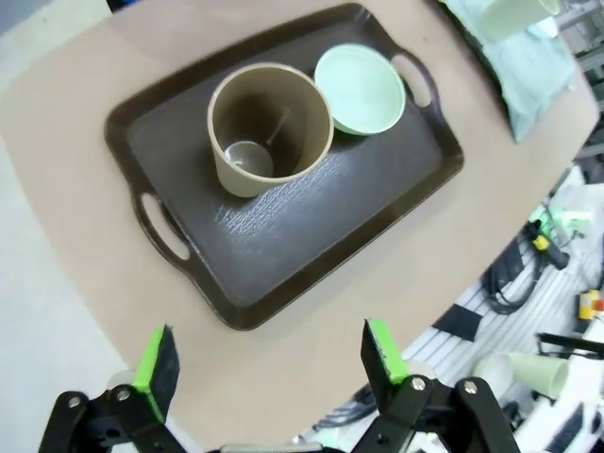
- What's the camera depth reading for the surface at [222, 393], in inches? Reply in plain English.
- I'd estimate 14.4 inches.
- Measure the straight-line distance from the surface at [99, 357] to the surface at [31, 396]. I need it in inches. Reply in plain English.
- Approximately 5.4 inches.
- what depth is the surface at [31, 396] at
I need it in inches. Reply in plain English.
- I'd say 12.5 inches.
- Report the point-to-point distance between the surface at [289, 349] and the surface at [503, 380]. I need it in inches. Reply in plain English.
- Approximately 21.4 inches.
